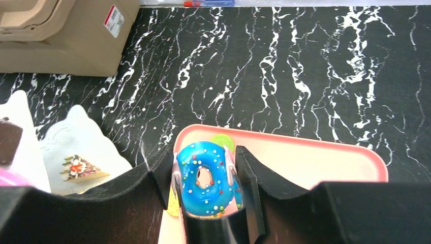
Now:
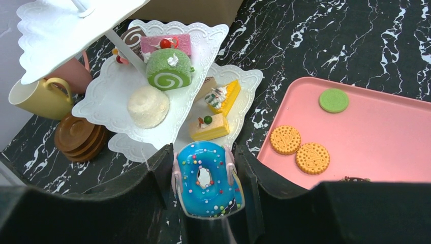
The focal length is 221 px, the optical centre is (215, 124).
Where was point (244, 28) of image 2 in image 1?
[132, 71]
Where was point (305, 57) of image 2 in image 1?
[193, 98]
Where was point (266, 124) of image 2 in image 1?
hidden
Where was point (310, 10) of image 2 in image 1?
[194, 43]
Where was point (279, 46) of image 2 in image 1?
[167, 88]
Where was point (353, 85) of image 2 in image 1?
[239, 125]
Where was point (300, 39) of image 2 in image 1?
[187, 78]
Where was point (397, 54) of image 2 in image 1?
[274, 84]
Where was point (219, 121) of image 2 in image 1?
hidden
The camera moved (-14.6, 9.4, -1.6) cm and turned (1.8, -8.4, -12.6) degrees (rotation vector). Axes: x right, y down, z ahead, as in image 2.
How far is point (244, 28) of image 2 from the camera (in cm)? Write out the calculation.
Match in image 1: (132, 71)
Lens distortion: small
Without the rotation = (132, 71) rotated by (-1.8, 8.4, 12.6) degrees = (179, 68)
Shift in x = 179 - 244 = -65 px
Pixels from centre = 179 - 215 = -36 px
Depth = (focal length * move right - pixels from centre * move ahead) / shift = (221 * (-14.6) - (-36) * (-1.6)) / (-65) = (-3226.6 - 57.6) / (-65) = -3284.2 / (-65) = 50.5 cm
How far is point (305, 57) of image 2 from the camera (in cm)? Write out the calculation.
Match in image 1: (193, 98)
Lens distortion: small
Without the rotation = (193, 98) rotated by (-1.8, 8.4, 12.6) degrees = (231, 104)
Shift in x = 231 - 305 = -74 px
Pixels from centre = 231 - 215 = 16 px
Depth = (focal length * move right - pixels from centre * move ahead) / shift = (221 * (-14.6) - 16 * (-1.6)) / (-74) = (-3226.6 - (-25.6)) / (-74) = -3201 / (-74) = 43.3 cm
